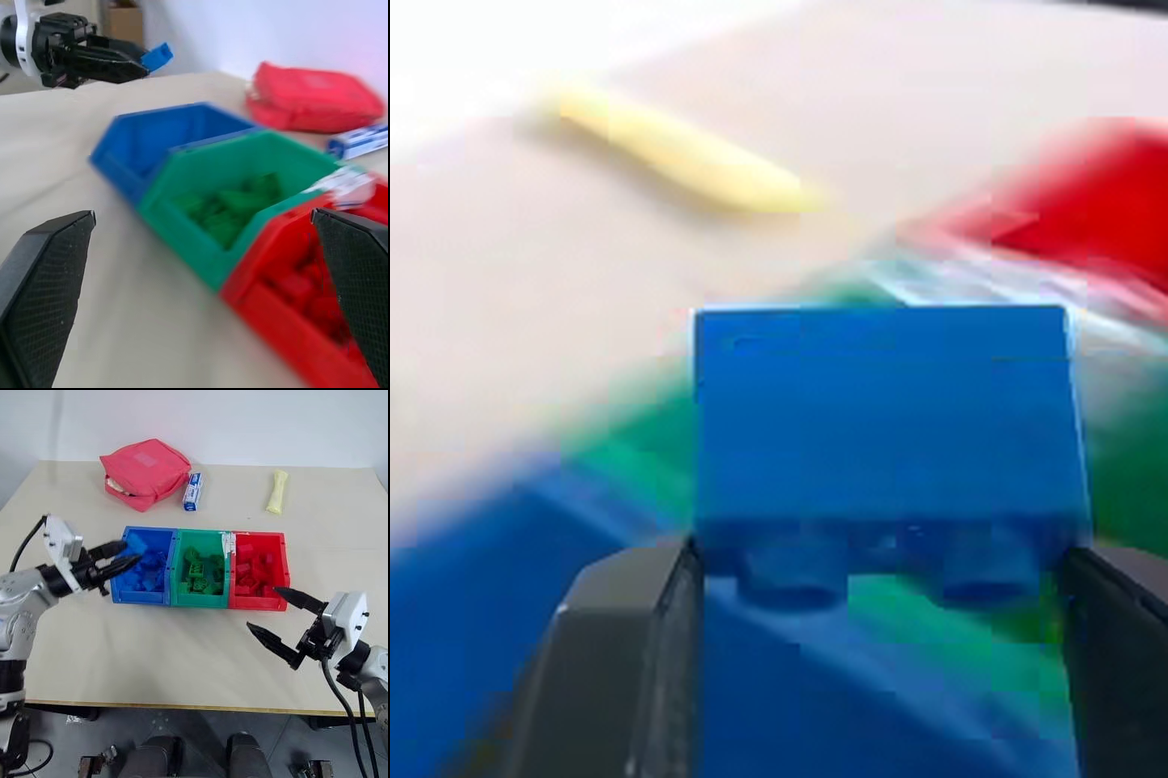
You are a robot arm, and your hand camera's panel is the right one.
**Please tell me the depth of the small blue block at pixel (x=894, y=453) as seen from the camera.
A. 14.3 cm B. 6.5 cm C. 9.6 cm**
C. 9.6 cm

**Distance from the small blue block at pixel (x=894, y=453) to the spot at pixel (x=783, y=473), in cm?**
0.9 cm

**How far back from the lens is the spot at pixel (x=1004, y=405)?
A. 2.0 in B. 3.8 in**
B. 3.8 in

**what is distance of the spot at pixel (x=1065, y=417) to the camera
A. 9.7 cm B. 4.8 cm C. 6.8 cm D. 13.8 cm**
A. 9.7 cm

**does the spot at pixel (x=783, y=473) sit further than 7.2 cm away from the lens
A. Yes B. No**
A. Yes

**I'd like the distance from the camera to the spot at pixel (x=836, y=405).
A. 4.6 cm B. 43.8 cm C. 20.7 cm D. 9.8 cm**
D. 9.8 cm

